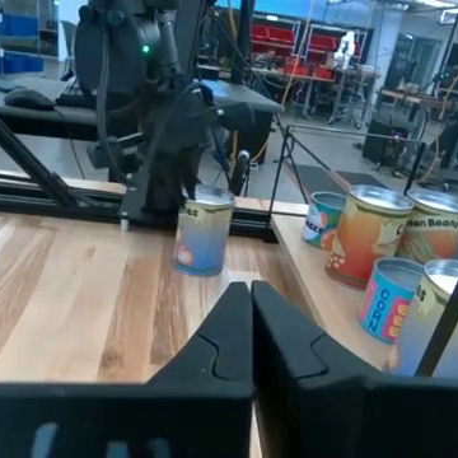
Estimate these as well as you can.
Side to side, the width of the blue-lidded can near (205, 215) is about 6 cm.
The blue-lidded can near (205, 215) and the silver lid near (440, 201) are 26 cm apart.
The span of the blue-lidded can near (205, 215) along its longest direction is 11 cm.
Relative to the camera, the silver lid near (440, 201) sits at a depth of 45 cm.
